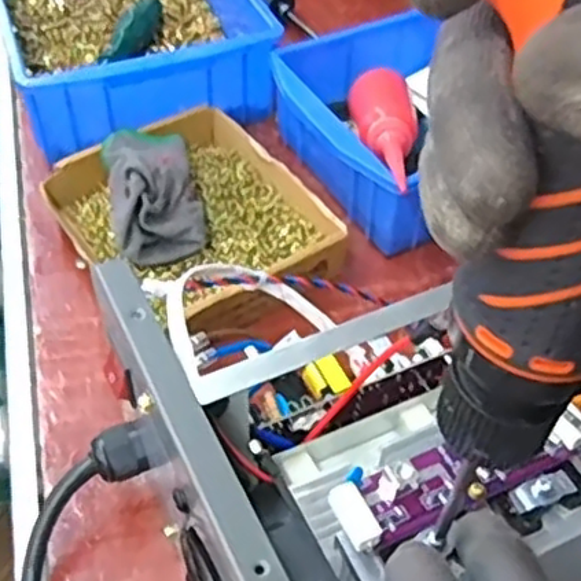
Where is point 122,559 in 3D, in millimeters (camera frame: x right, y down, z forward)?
(-87, 139, 421)

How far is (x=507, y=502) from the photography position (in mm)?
316

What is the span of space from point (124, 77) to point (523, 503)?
0.422 m

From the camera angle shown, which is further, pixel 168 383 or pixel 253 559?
pixel 168 383

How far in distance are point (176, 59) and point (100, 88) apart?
60 mm

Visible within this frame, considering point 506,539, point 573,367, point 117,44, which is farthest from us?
point 117,44

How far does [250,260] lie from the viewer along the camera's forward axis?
54.8 centimetres

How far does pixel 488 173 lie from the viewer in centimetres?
14.2

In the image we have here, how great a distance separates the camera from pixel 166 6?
0.755 m

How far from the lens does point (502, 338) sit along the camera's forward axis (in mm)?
180

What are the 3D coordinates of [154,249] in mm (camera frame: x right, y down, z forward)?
(-91, -28, 538)

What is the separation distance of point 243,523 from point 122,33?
538mm

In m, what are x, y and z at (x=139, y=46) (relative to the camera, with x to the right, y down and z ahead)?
(-0.135, -0.218, 0.710)

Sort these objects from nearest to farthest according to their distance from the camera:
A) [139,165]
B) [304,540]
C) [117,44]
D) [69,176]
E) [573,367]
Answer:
[573,367] < [304,540] < [139,165] < [69,176] < [117,44]

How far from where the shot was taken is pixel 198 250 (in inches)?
21.44

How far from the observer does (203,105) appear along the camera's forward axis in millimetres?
627

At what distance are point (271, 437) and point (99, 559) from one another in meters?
0.110

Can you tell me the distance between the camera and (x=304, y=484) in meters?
0.389

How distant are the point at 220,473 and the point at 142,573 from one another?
0.158 m

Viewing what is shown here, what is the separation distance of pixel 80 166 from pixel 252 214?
131mm

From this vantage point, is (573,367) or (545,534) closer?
(573,367)

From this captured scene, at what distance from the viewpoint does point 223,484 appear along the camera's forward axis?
0.287m

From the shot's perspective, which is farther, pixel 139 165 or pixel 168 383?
pixel 139 165
